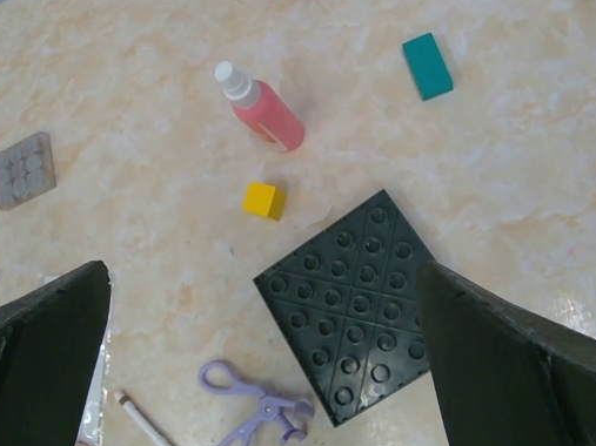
For the fingertips to be even with the pink bottle at (x=262, y=110), the arm must advance 21 cm.
